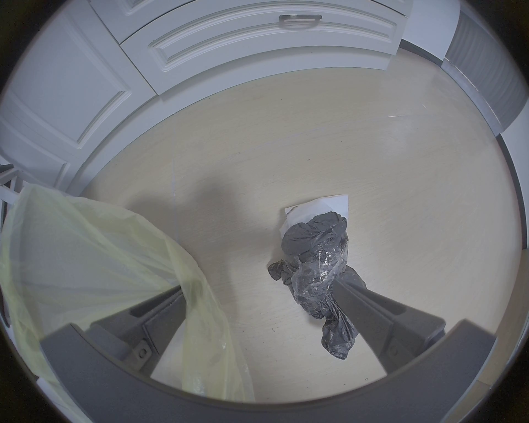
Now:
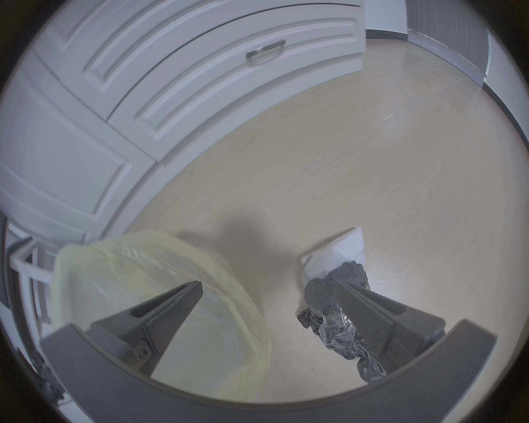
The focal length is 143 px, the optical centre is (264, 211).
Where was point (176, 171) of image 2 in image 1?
[173, 110]
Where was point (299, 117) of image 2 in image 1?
[313, 88]
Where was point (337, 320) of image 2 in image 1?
[313, 268]
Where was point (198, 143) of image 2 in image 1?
[204, 86]
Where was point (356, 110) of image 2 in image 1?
[368, 100]
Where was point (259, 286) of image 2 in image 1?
[234, 231]
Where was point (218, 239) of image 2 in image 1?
[202, 179]
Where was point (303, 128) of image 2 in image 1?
[314, 98]
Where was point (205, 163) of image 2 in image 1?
[207, 107]
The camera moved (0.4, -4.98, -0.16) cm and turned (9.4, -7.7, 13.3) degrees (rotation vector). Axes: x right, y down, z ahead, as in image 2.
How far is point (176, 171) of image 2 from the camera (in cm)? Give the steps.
Match in image 1: (173, 110)
Lens distortion: too large to triangulate
Depth ≈ 40.7 cm
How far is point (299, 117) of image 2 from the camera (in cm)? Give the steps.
Match in image 1: (313, 88)
Lens distortion: too large to triangulate
Depth ≈ 32.5 cm
